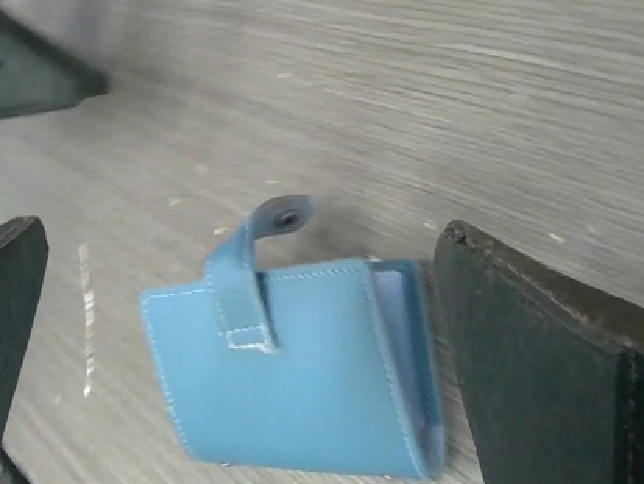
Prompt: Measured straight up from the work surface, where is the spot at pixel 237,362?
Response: roughly 0.035 m

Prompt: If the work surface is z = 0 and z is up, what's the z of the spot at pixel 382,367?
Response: roughly 0.030 m

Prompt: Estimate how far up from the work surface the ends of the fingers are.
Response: roughly 0.120 m

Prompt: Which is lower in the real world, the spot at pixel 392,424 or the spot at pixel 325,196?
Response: the spot at pixel 325,196

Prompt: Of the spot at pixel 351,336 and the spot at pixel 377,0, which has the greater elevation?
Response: the spot at pixel 351,336

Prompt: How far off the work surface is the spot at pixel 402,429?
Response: roughly 0.024 m

